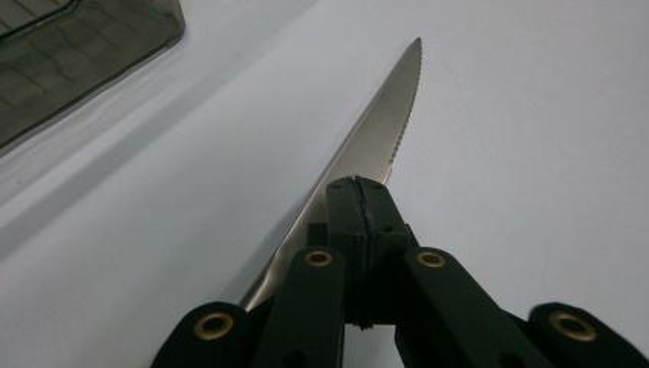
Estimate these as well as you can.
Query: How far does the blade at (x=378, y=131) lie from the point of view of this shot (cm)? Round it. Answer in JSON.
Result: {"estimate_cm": 13}
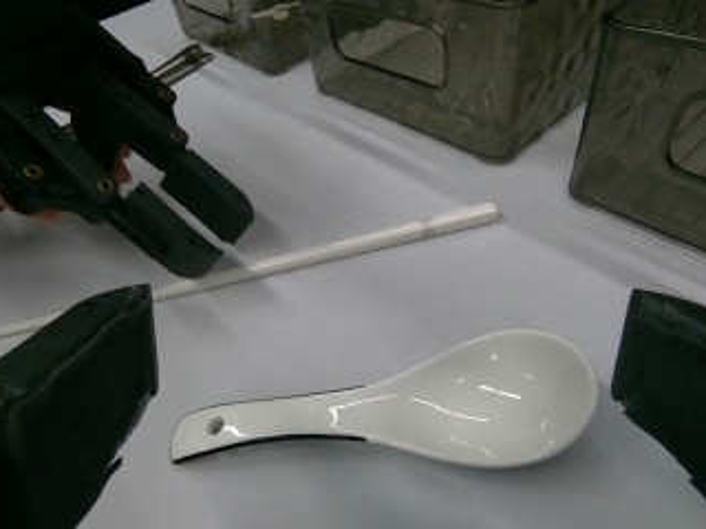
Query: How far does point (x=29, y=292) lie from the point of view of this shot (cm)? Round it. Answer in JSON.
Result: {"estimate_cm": 23}
